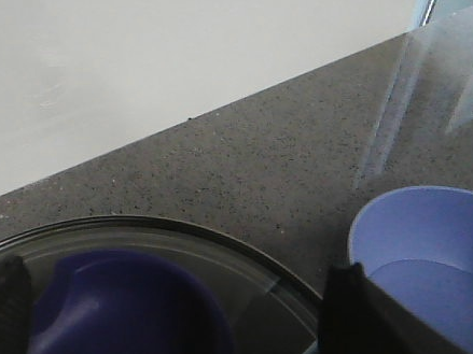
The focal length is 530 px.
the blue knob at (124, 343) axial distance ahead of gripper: 3.5 centimeters
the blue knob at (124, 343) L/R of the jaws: Left
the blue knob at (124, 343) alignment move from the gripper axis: Left by 1.6 centimeters / down by 4.1 centimeters
